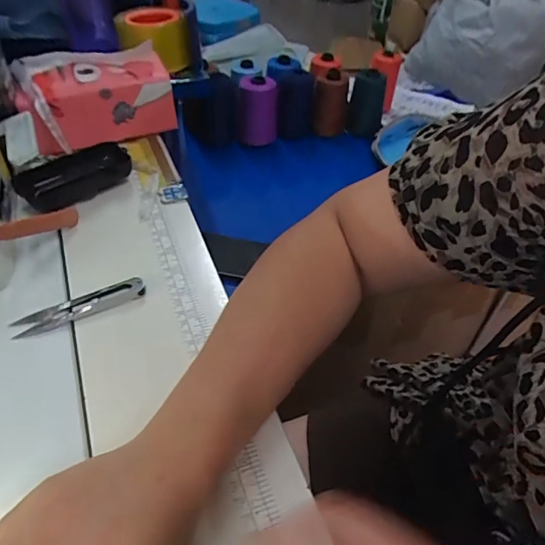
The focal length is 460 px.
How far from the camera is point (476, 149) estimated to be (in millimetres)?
271

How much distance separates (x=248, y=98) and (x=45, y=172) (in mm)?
434

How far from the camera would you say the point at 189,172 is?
2.817 feet

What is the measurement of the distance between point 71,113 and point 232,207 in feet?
1.70

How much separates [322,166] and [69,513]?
92.1 centimetres

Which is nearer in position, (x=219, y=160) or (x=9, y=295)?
(x=9, y=295)

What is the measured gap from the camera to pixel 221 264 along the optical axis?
601 millimetres

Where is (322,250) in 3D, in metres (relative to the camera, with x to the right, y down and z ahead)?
(0.037, -0.016, 0.341)

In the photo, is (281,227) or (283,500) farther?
(281,227)

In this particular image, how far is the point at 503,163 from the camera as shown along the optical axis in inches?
10.08

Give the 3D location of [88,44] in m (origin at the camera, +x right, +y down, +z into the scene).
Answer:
(-0.266, -0.329, 0.660)

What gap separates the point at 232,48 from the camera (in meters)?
1.36

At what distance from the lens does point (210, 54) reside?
4.284ft

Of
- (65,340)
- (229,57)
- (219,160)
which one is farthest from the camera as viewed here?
(229,57)

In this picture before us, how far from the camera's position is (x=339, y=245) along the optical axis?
1.111ft

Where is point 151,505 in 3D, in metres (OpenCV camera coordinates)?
(-0.059, 0.113, 0.222)

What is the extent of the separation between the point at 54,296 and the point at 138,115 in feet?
0.84

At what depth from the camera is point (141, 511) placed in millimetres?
217

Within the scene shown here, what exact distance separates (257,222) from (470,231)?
2.553 ft

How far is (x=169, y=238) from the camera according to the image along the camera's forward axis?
0.43 m

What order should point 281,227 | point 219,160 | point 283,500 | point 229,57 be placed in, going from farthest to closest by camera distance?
point 229,57 > point 281,227 > point 219,160 > point 283,500

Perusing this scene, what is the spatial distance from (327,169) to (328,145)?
0.07 meters
